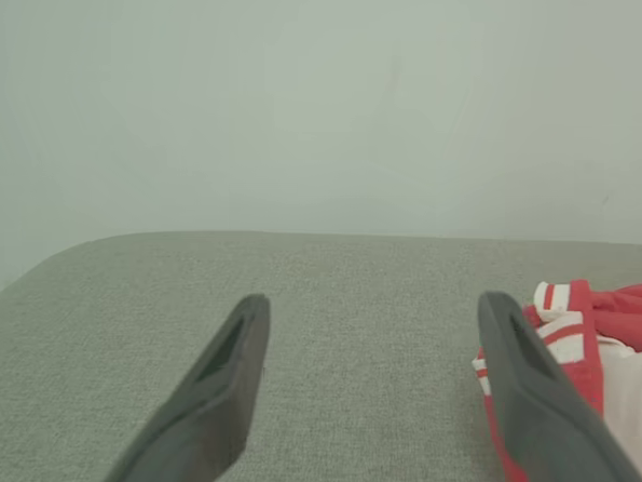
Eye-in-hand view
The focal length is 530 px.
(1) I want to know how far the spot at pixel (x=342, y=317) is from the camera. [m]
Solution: approx. 0.35 m
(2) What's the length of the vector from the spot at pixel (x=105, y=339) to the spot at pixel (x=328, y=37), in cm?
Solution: approx. 40 cm
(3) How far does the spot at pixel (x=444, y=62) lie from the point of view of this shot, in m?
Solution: approx. 0.58 m
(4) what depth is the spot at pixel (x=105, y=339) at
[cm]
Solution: approx. 35 cm
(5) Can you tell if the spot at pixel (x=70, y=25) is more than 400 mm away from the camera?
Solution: yes
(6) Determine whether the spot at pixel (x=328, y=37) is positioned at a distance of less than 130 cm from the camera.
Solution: yes
